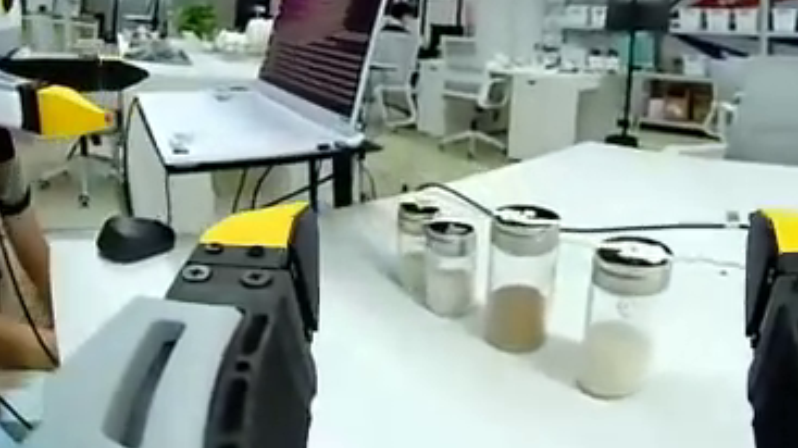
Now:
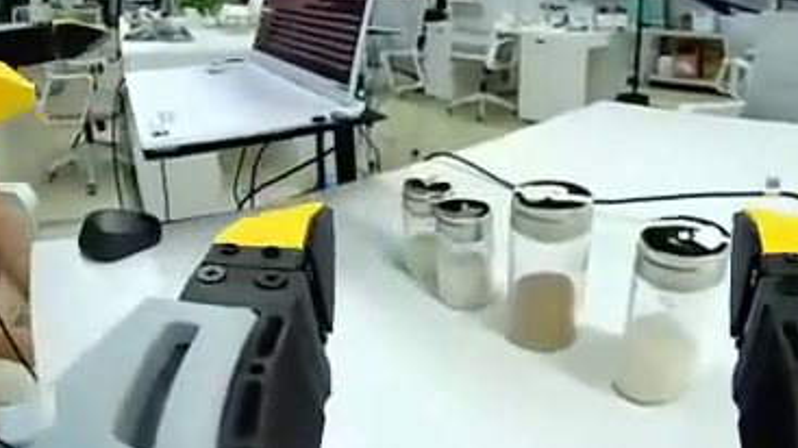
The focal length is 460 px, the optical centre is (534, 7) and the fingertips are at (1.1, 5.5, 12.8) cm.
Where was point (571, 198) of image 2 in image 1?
[540, 221]
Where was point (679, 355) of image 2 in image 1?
[633, 355]
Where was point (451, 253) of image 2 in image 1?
[438, 268]
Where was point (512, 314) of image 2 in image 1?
[489, 320]
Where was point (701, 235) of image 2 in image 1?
[646, 251]
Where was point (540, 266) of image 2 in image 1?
[514, 278]
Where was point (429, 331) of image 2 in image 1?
[419, 336]
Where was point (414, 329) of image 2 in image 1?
[404, 334]
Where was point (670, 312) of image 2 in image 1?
[624, 317]
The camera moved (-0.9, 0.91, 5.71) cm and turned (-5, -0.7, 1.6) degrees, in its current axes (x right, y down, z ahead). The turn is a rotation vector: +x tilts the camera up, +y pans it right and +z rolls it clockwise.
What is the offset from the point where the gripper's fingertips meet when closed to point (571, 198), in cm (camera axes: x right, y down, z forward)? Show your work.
Same point in image 1: (540, 221)
Lens distortion: too large to triangulate
Depth ~ 27.6 cm
Right of the camera ~ 2.3 cm
Down from the camera ~ 12.2 cm
From the fingertips = (right, down, depth) - fingertips = (2.3, 12.2, 27.6) - (1.1, 5.5, 12.8) = (1.2, 6.7, 14.8) cm
If I closed now, would that point be between the fingertips? no
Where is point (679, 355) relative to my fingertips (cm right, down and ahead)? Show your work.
Same point in image 1: (633, 355)
Lens distortion: large, but it has little effect on this depth
With the camera's turn undone = (633, 355) rotated by (5, 0.7, -1.6) degrees = (642, 294)
Shift in y = 294 - 355 = -61 px
Pixels from centre = 294 - 7 = 287 px
Depth = (focal length * move down - pixels from centre * move ahead) / shift = (460 * 0.91 - 287 * 5.71) / (-61) = (418.6 - 1638.77) / (-61) = -1220.17 / (-61) = 20.0 cm
Right of the camera ~ 8.4 cm
Down from the camera ~ 20.2 cm
From the fingertips = (right, down, depth) - fingertips = (8.4, 20.2, 20.0) - (1.1, 5.5, 12.8) = (7.3, 14.7, 7.2) cm
If I closed now, would that point be between the fingertips? no
